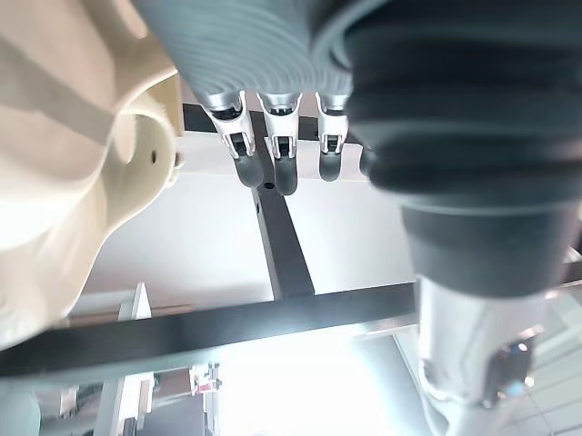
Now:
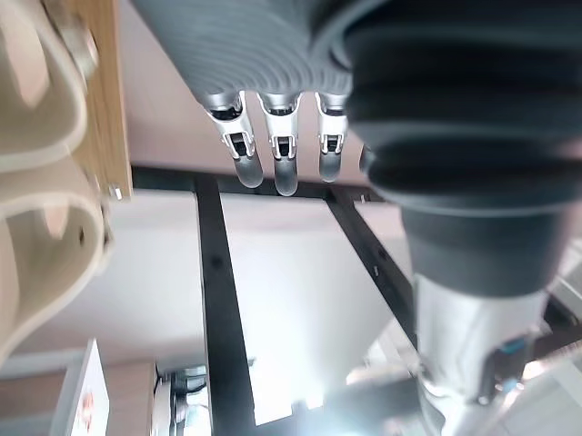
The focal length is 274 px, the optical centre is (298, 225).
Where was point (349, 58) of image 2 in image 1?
on the gripper
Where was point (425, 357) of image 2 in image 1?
on the gripper
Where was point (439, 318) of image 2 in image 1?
on the gripper
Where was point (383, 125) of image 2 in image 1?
on the gripper
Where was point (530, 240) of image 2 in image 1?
on the gripper
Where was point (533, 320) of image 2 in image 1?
on the gripper
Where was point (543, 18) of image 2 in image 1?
on the gripper
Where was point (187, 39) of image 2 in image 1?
on the gripper
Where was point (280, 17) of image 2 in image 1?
on the gripper
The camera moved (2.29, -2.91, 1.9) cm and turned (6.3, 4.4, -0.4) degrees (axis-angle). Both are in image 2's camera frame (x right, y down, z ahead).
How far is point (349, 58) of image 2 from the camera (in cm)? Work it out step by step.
Same point in image 1: it moves with the camera, so can't triangulate
Depth ≈ 6.1 cm
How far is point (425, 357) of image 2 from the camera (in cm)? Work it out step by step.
Same point in image 1: it moves with the camera, so can't triangulate
Depth ≈ 8.7 cm
